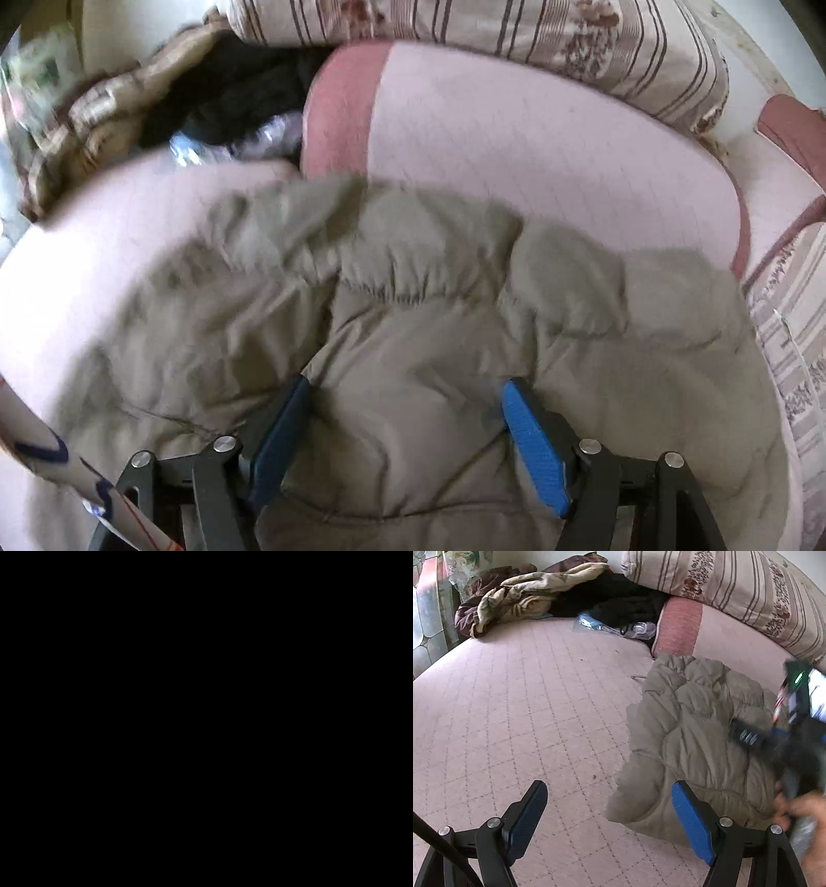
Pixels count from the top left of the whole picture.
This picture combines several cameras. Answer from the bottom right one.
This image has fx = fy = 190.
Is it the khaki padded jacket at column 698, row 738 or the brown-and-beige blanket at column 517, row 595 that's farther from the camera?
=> the brown-and-beige blanket
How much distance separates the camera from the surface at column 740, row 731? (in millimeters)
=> about 176mm
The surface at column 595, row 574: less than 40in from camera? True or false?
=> true
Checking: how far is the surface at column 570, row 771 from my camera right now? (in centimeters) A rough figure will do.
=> about 22cm
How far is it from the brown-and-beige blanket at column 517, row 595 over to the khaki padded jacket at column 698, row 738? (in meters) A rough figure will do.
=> about 0.62m
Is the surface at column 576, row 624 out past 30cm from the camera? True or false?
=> true
